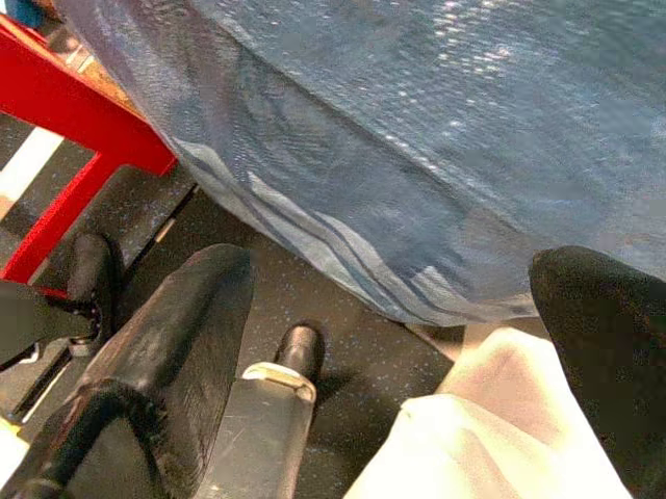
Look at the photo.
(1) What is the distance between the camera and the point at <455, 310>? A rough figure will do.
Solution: Close to 11 in.
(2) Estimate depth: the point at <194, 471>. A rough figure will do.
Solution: Somewhere near 3 in.
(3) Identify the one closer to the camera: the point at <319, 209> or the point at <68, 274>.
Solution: That's the point at <319, 209>.
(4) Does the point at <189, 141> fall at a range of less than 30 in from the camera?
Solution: Yes.
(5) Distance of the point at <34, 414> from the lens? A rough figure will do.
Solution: Maybe 26 in.
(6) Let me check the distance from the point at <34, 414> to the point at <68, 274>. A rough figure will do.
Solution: Estimated: 9 in.
